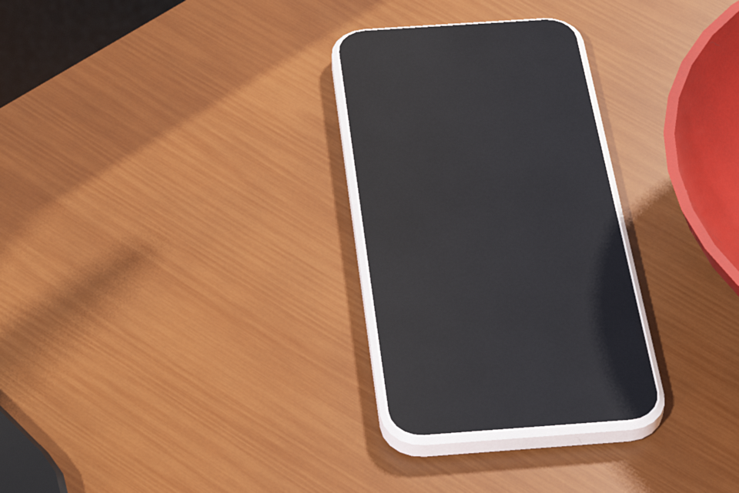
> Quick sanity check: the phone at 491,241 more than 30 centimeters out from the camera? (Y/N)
Y
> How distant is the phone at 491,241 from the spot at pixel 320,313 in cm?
Roughly 5.2 centimeters
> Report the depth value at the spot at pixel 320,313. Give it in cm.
Roughly 71.0 centimeters
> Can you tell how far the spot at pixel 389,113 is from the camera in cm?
Roughly 75.0 centimeters
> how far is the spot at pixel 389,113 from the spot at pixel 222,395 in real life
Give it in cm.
Roughly 10.9 centimeters
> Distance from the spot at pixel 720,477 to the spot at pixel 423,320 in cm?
Roughly 9.1 centimeters
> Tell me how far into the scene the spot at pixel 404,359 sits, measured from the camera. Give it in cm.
Roughly 68.9 centimeters
